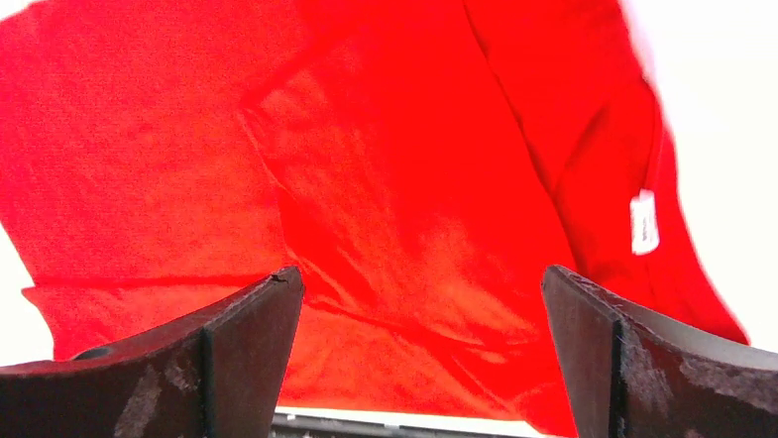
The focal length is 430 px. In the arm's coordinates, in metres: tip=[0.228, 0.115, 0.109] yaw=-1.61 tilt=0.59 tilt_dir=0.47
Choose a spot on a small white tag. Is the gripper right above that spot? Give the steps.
Small white tag: pixel (643, 208)
Going straight down, the gripper lands at: (482, 192)
Error right in the picture ≈ 0.084 m
Error up in the picture ≈ -0.001 m
Picture right, in the arm's axes = (cos(yaw), sin(yaw)) = (cos(-1.61), sin(-1.61)) = (-0.039, -0.999)
Picture up, in the arm's axes = (-sin(yaw), cos(yaw)) = (0.999, -0.039)
Move = error right × picture right + error up × picture up = 0.084 × (-0.039, -0.999) + (-0.001) × (0.999, -0.039) = (-0.004, -0.084) m
New position = tip + move = (0.228, 0.115) + (-0.004, -0.084) = (0.224, 0.031) m
Distance to move = √((-0.004)² + (-0.084)²) = 0.084 m
Lined up (within 0.02 m)? 0.084 ≥ 0.02, so no
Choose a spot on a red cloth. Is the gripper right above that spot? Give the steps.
Red cloth: pixel (397, 135)
Going straight down, the gripper lands at: (482, 192)
Error right in the picture ≈ -0.050 m
Error up in the picture ≈ 0.030 m
Picture right, in the arm's axes = (cos(yaw), sin(yaw)) = (cos(-1.61), sin(-1.61)) = (-0.039, -0.999)
Picture up, in the arm's axes = (-sin(yaw), cos(yaw)) = (0.999, -0.039)
Move = error right × picture right + error up × picture up = -0.050 × (-0.039, -0.999) + 0.030 × (0.999, -0.039) = (0.032, 0.049) m
New position = tip + move = (0.228, 0.115) + (0.032, 0.049) = (0.260, 0.164) m
Distance to move = √(0.032² + 0.049²) = 0.059 m
Lined up (within 0.02 m)? 0.059 ≥ 0.02, so no
